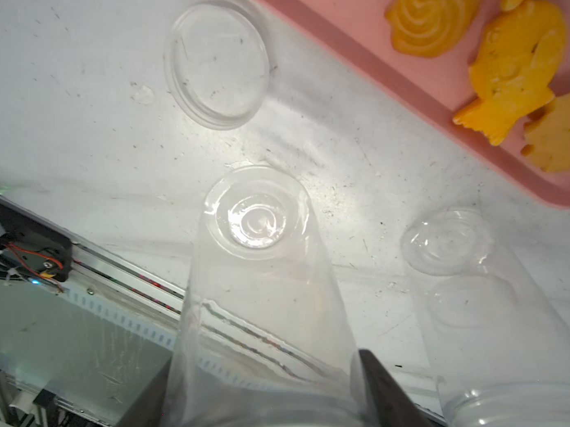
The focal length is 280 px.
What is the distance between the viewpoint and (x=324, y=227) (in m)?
0.228

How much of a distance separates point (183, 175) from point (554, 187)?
0.826 ft

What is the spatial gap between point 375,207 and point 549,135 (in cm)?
9.8

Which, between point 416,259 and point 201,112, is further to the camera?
point 416,259

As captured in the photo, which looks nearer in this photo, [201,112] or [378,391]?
[378,391]

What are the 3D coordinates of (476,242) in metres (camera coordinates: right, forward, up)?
(0.141, 0.213, -0.020)

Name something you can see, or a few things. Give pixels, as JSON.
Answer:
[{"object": "empty clear plastic jar", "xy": [254, 290]}, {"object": "round clear lid", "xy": [219, 64]}]

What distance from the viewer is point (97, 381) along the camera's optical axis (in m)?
0.490

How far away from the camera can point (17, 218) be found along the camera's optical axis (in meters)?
0.276

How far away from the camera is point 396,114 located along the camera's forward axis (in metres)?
0.174

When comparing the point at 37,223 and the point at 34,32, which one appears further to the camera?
the point at 37,223

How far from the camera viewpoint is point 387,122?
0.177 m

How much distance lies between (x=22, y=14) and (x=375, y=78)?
0.761 ft

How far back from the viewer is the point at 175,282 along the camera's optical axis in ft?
0.974

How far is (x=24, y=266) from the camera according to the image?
1.069 feet

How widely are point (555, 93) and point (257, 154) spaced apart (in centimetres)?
17.2

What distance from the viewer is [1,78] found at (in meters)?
0.199

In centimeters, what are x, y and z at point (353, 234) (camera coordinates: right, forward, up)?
(5.4, 22.6, -1.6)
